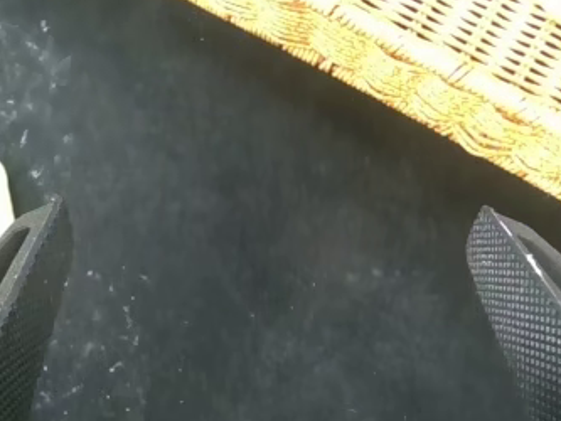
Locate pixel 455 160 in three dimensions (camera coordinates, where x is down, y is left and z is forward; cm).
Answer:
(-2.4, -8.7, 28.6)

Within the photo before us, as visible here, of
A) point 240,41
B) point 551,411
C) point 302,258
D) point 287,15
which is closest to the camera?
point 551,411

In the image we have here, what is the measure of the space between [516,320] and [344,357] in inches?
7.07

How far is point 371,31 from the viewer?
230 millimetres

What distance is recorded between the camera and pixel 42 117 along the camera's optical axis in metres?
0.304

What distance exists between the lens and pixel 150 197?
11.54 inches

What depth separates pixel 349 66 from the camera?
278mm

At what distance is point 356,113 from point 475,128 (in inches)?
2.40

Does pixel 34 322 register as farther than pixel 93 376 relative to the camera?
No

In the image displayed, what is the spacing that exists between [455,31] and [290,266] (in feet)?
0.479

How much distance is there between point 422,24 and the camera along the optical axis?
29.5cm

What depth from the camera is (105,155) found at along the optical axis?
298 millimetres

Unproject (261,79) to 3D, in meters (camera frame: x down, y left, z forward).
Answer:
(-0.070, 0.011, 0.300)

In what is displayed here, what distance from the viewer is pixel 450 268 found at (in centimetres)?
27.7

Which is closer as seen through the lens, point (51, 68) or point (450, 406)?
point (450, 406)

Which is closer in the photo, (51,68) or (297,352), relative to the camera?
(297,352)

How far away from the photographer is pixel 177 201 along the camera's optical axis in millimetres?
292

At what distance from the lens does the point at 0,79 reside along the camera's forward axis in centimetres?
31.0

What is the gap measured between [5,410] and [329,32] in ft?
0.704

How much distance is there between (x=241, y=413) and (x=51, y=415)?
0.103 m

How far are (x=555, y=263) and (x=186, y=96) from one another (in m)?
0.236

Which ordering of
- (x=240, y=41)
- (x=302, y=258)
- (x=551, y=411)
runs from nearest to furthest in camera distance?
(x=551, y=411)
(x=302, y=258)
(x=240, y=41)

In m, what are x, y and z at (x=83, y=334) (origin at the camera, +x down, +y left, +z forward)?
(0.067, 0.107, 0.283)
